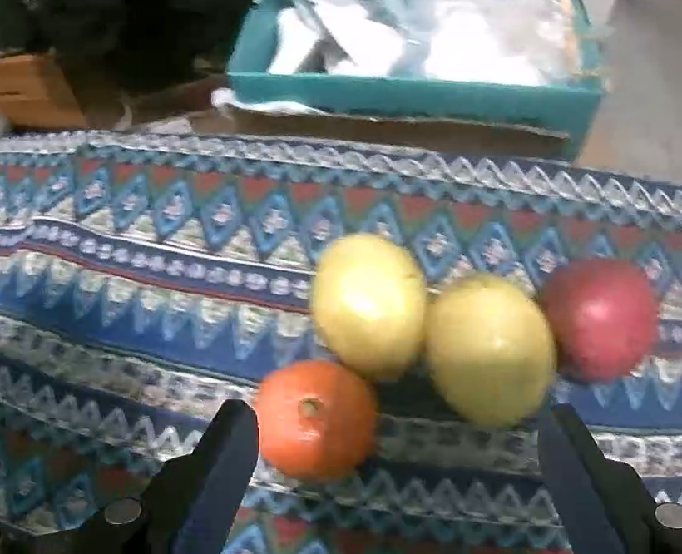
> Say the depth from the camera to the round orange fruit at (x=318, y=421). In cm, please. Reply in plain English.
In camera coordinates, the round orange fruit at (x=318, y=421) has a depth of 23.2 centimeters.
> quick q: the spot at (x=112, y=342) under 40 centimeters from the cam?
yes
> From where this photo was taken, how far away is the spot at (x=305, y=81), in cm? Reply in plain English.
The distance from the camera to the spot at (x=305, y=81) is 43.4 centimeters.
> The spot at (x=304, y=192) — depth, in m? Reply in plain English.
The range from the camera to the spot at (x=304, y=192) is 0.333 meters.
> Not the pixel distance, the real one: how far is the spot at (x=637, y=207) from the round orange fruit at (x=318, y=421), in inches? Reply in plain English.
The distance separating the spot at (x=637, y=207) and the round orange fruit at (x=318, y=421) is roughly 9.8 inches.
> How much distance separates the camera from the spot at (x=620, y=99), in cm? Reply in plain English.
Measured from the camera, the spot at (x=620, y=99) is 88.7 centimeters away.
